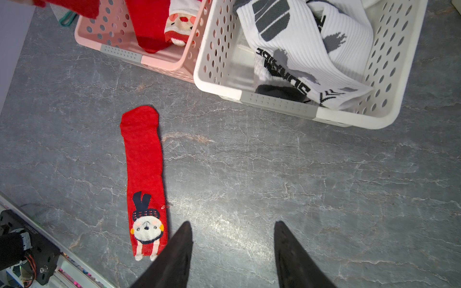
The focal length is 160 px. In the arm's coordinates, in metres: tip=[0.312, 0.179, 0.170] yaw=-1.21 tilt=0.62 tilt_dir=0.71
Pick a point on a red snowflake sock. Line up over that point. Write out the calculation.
Red snowflake sock: at (140, 120)
Where the gripper would land: (256, 188)
Gap right in the image ≈ -0.220 m
Gap up in the image ≈ 0.108 m
Image right, in the arm's axes = (cos(yaw), sin(yaw)) = (cos(-1.21), sin(-1.21)) = (0.353, -0.936)
Image up, in the arm's axes = (-sin(yaw), cos(yaw)) = (0.936, 0.353)
Move = gap right * image right + gap up * image up = -0.220 * (0.353, -0.936) + 0.108 * (0.936, 0.353) = (0.023, 0.244) m
Goal = tip + move = (0.312, 0.179) + (0.023, 0.244) = (0.335, 0.423) m
Length of the move = sqrt(0.023^2 + 0.244^2) = 0.245 m
Lined up already (within 0.02 m)? 0.245 >= 0.02, so no
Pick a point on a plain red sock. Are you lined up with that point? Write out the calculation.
Plain red sock: at (149, 15)
Where the gripper would land: (256, 188)
Gap right in the image ≈ -0.191 m
Gap up in the image ≈ 0.286 m
Image right, in the arm's axes = (cos(yaw), sin(yaw)) = (cos(-1.21), sin(-1.21)) = (0.353, -0.936)
Image up, in the arm's axes = (-sin(yaw), cos(yaw)) = (0.936, 0.353)
Move = gap right * image right + gap up * image up = -0.191 * (0.353, -0.936) + 0.286 * (0.936, 0.353) = (0.200, 0.280) m
Goal = tip + move = (0.312, 0.179) + (0.200, 0.280) = (0.512, 0.459) m
Length of the move = sqrt(0.200^2 + 0.280^2) = 0.344 m
Lined up (within 0.02 m)? 0.344 >= 0.02, so no
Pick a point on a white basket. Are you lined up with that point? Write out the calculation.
White basket: at (223, 72)
Where the gripper would land: (256, 188)
Gap right in the image ≈ -0.049 m
Gap up in the image ≈ 0.168 m
Image right, in the arm's axes = (cos(yaw), sin(yaw)) = (cos(-1.21), sin(-1.21)) = (0.353, -0.936)
Image up, in the arm's axes = (-sin(yaw), cos(yaw)) = (0.936, 0.353)
Move = gap right * image right + gap up * image up = -0.049 * (0.353, -0.936) + 0.168 * (0.936, 0.353) = (0.140, 0.105) m
Goal = tip + move = (0.312, 0.179) + (0.140, 0.105) = (0.452, 0.284) m
Length of the move = sqrt(0.140^2 + 0.105^2) = 0.175 m
Lined up (within 0.02 m)? 0.175 >= 0.02, so no
